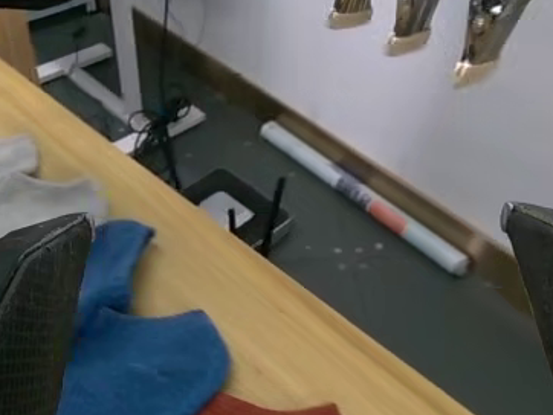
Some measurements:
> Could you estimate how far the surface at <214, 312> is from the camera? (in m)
0.393 m
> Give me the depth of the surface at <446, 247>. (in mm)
1230 mm
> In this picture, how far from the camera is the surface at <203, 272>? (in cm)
41.6 cm
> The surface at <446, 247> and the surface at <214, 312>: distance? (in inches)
36.3 in
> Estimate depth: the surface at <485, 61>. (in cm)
29.3 cm
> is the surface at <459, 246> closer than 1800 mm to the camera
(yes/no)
yes
